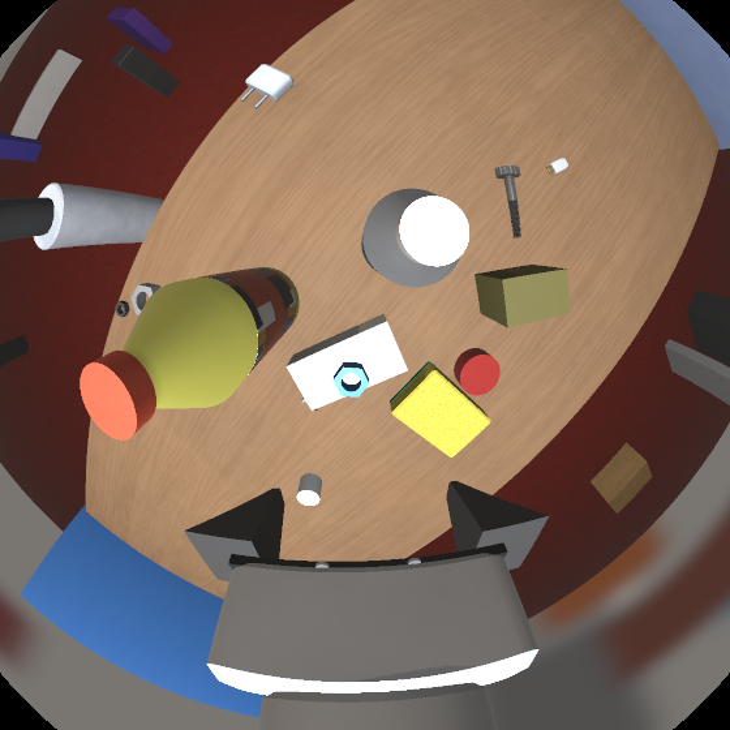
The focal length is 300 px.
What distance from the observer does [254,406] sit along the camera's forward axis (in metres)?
0.301

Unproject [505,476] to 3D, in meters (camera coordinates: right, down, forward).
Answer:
(0.188, 0.149, 0.349)

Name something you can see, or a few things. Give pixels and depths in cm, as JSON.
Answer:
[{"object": "sponge", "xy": [438, 411], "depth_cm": 27.8}, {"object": "box", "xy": [351, 348], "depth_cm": 24.6}, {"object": "cylinder", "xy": [476, 372], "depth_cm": 27.1}, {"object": "nut", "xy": [351, 387], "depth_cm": 25.1}, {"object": "bottle", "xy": [189, 347], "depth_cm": 10.6}, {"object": "block", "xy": [523, 293], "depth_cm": 20.7}]

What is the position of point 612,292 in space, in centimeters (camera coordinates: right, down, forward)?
(29.6, -8.7, 26.2)

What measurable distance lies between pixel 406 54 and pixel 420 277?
0.852ft

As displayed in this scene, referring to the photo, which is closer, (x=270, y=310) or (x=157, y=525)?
(x=270, y=310)

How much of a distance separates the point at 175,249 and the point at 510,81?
38.9cm

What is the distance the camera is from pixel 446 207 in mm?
107

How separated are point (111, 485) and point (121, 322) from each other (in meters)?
0.321

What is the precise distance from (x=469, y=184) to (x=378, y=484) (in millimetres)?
342

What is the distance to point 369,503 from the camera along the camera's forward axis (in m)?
0.355

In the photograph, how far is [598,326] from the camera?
0.910 feet

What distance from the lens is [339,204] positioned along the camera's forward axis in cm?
23.4

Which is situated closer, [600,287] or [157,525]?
[600,287]

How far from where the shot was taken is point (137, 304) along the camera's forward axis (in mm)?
241

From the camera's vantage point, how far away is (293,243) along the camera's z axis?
0.245 meters

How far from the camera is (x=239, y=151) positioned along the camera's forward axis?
21.0 cm

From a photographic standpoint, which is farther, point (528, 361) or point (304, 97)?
point (528, 361)
